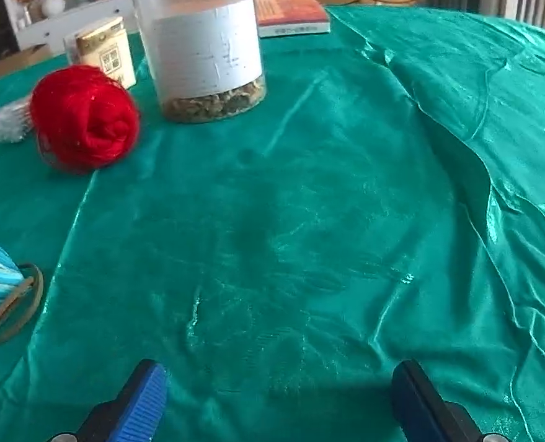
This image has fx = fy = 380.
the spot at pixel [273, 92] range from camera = 11.0 in
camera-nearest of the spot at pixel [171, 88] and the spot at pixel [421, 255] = The spot at pixel [421, 255]
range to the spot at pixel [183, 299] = 5.7 in
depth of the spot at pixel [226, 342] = 5.1 in
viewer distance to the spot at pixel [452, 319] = 5.0 in
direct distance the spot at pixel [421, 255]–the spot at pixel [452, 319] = 1.3 in
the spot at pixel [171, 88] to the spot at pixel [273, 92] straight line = 3.1 in
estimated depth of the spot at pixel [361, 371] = 4.6 in
